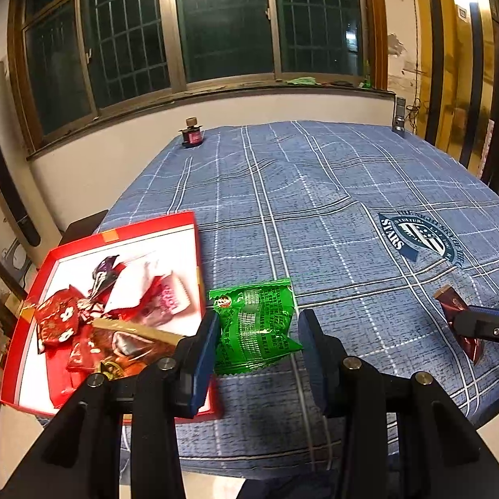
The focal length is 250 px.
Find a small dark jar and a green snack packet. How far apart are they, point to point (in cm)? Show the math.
Small dark jar: at (191, 136), depth ≈ 67.0 cm
Green snack packet: at (255, 310), depth ≈ 11.5 cm
Difference across the image ≈ 42.5 cm
Depth difference = 67.0 - 11.5 = 55.5 cm
Straight-line distance = sqrt(difference across the image^2 + depth difference^2) = sqrt(42.5^2 + 55.5^2) = 69.9 cm
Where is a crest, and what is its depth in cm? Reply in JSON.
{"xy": [423, 238], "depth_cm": 30.8}
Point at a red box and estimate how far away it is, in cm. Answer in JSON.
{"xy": [186, 226], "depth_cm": 33.6}
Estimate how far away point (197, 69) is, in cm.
122.8
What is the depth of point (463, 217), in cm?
33.8
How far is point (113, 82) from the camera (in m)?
1.226
